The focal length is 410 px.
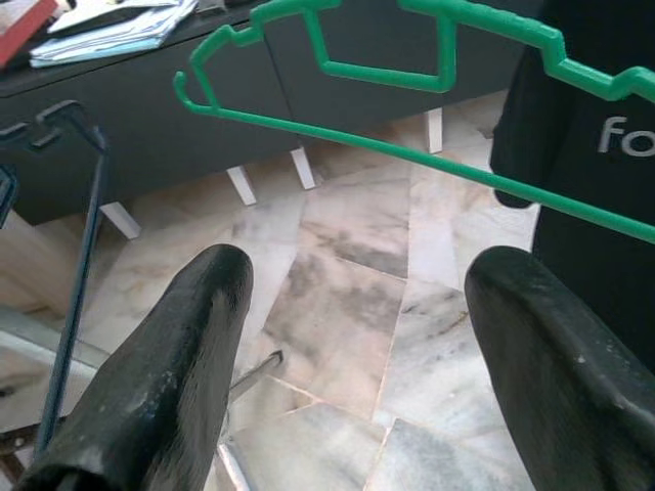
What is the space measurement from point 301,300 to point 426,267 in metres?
0.294

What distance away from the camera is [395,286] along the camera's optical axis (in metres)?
0.917

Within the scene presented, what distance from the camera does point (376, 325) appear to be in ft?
2.845

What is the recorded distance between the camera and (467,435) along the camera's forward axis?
69.2cm

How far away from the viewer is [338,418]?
2.495 feet

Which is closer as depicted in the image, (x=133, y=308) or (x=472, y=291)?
(x=472, y=291)

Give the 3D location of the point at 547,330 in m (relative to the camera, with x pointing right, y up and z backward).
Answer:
(0.036, -0.014, -0.068)

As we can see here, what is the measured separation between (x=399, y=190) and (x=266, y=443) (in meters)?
0.688

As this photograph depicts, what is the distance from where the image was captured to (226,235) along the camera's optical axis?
1.154 meters

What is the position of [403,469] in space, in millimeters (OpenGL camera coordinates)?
(124, -364, -681)

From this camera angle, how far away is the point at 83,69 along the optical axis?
78.5cm

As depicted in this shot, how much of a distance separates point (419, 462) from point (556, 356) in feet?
2.334

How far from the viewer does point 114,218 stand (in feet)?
3.805

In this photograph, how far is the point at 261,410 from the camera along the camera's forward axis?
0.803m

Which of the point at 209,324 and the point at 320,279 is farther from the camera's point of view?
the point at 320,279

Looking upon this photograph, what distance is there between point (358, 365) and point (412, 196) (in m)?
0.475

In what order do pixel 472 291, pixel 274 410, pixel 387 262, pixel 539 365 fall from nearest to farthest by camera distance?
pixel 539 365 < pixel 472 291 < pixel 274 410 < pixel 387 262
